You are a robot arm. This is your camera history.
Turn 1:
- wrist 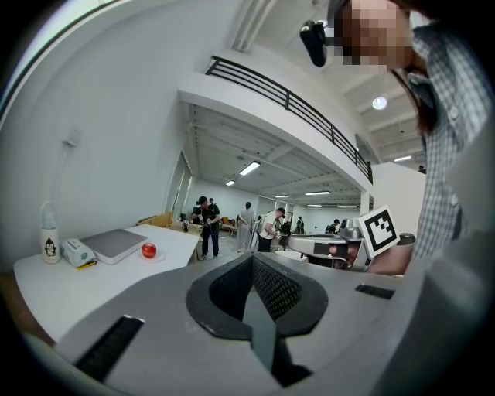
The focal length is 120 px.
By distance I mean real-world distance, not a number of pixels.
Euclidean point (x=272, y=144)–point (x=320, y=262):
2.63 metres
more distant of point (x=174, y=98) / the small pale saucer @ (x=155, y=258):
point (x=174, y=98)
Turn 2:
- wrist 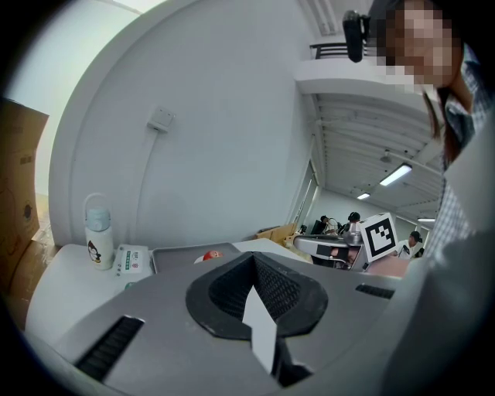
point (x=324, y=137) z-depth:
2.02 metres
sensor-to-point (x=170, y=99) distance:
0.33 metres
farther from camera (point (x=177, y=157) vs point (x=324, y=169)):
point (x=324, y=169)
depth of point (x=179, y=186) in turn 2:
0.49 metres
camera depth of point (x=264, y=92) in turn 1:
1.73 metres
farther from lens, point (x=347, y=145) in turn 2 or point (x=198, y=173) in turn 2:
point (x=347, y=145) in turn 2
